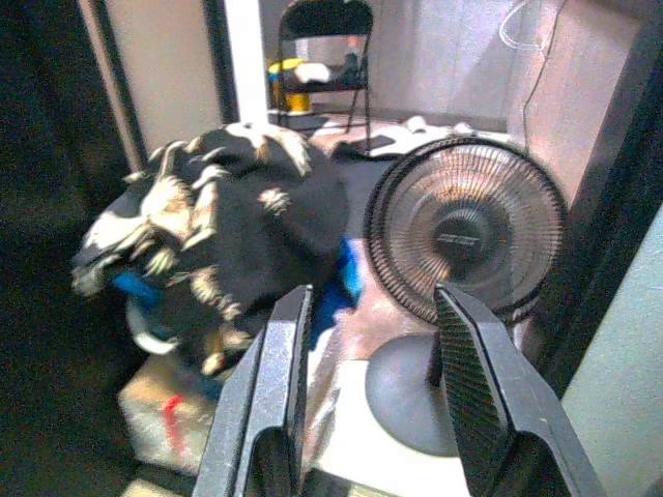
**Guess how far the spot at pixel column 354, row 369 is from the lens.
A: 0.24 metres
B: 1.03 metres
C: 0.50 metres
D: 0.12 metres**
B: 1.03 metres

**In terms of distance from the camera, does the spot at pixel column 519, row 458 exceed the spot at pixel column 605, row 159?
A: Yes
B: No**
B: No

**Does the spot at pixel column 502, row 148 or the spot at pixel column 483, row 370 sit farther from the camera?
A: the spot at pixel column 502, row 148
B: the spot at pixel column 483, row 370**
A: the spot at pixel column 502, row 148

